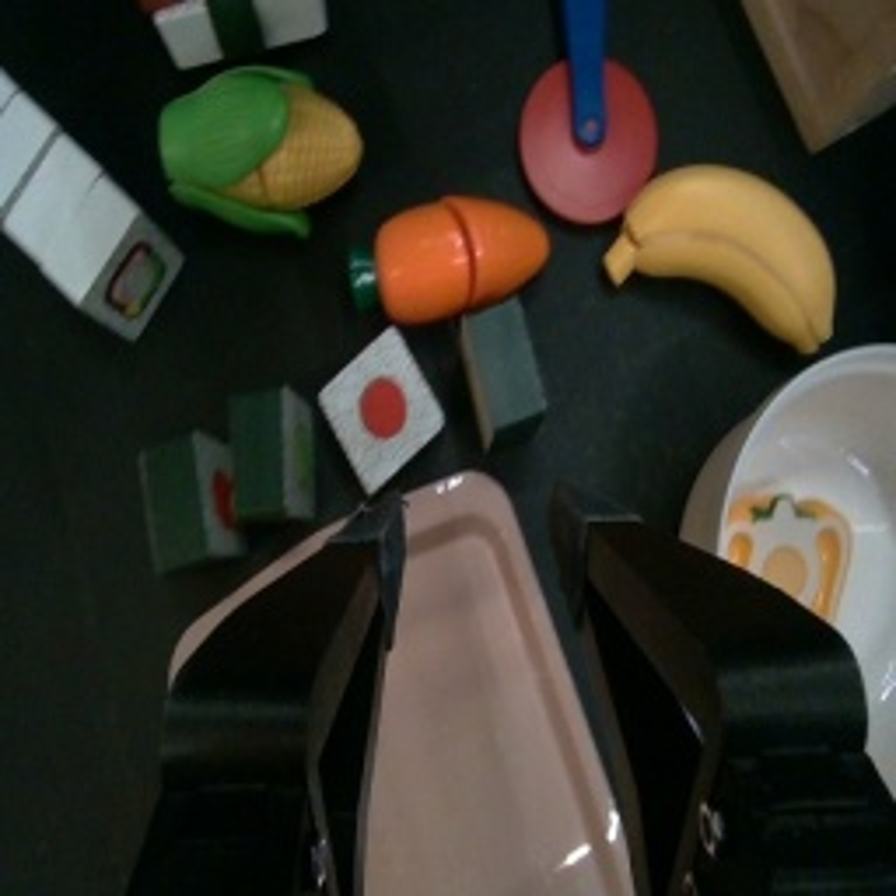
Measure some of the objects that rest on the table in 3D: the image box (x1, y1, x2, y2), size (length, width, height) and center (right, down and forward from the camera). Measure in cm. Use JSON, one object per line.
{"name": "orange toy carrot", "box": [350, 196, 550, 326], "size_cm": [7.9, 3.3, 3.1], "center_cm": [0.1, -5.4, 23.0]}
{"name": "yellow toy banana", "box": [606, 164, 836, 354], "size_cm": [8.7, 4.1, 2.9], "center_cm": [11.4, -5.9, 22.9]}
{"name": "toy corn", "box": [158, 66, 364, 238], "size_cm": [7.6, 5.2, 3.6], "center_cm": [-7.7, -8.9, 23.5]}

